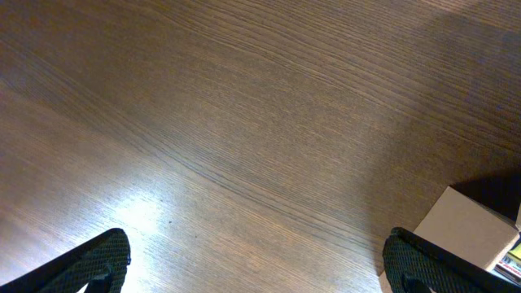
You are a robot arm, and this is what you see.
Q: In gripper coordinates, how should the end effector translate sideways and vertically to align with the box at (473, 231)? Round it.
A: right 7 in and down 3 in
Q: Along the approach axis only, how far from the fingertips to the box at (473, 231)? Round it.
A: around 4 in
